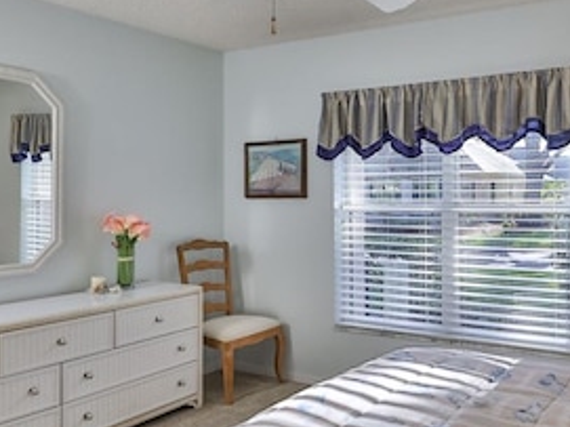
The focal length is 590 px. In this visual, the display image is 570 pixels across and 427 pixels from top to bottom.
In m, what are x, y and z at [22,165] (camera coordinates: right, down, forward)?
(-1.42, -0.28, 3.73)

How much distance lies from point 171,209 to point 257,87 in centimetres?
110

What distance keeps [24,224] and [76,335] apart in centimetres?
79

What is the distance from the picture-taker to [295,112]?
4.35 meters

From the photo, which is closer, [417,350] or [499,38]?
[417,350]

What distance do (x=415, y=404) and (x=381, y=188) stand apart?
7.01ft

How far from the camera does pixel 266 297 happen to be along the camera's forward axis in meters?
4.55

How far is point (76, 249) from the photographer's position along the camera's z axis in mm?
3985

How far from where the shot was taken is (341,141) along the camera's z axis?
3983mm

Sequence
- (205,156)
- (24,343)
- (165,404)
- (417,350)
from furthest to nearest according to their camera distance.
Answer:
(205,156) → (165,404) → (24,343) → (417,350)

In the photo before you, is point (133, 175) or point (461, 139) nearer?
point (461, 139)

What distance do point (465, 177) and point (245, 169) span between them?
1.79 m

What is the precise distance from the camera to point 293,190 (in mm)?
4347

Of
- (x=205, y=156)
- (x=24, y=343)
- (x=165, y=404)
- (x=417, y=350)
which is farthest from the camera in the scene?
(x=205, y=156)

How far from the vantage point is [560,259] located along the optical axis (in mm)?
3187

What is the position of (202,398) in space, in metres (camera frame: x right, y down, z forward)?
(-0.48, 1.20, 4.06)

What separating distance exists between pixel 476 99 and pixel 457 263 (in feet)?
3.40

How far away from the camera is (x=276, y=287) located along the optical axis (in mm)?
4491

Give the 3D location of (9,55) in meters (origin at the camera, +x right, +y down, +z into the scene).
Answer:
(-1.45, -0.88, 3.64)

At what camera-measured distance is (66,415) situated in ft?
10.9

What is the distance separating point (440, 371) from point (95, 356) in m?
1.94

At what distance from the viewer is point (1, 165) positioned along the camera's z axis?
3668 millimetres

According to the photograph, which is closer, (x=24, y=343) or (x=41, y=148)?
(x=24, y=343)
